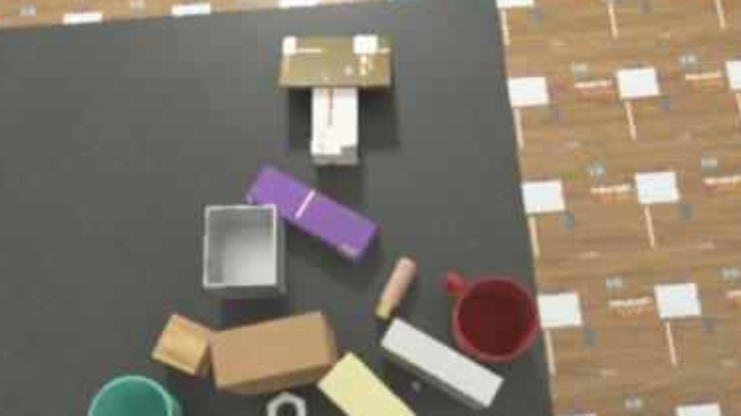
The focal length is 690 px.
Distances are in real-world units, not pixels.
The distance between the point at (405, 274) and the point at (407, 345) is 114 millimeters.
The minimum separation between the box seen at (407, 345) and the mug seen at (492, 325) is 13 millimeters.
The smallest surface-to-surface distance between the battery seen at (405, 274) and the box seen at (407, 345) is 10 millimeters.
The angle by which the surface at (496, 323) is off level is 0°.
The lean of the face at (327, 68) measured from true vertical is 66°.
